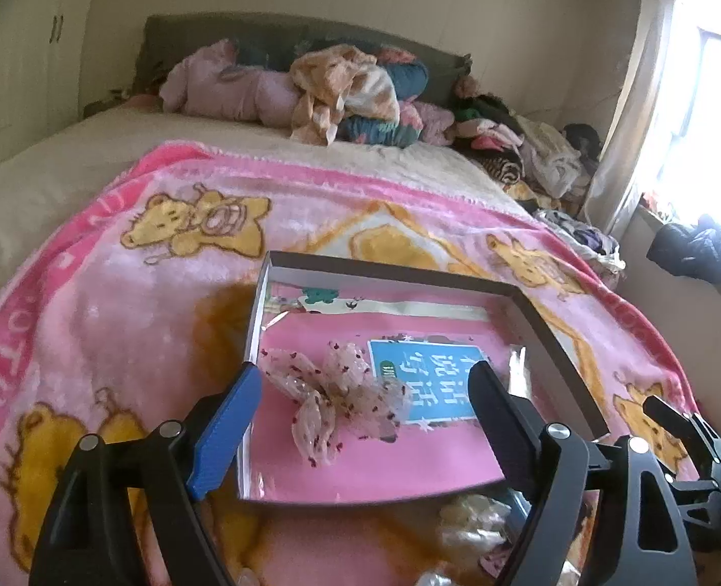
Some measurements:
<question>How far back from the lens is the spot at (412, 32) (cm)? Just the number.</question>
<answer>153</answer>
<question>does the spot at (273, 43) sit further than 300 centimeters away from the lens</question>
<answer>Nope</answer>
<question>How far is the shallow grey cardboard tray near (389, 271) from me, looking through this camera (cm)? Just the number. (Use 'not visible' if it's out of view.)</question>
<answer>33</answer>
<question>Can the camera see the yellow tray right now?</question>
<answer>Nope</answer>
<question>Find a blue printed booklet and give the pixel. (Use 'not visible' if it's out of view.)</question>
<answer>(427, 380)</answer>
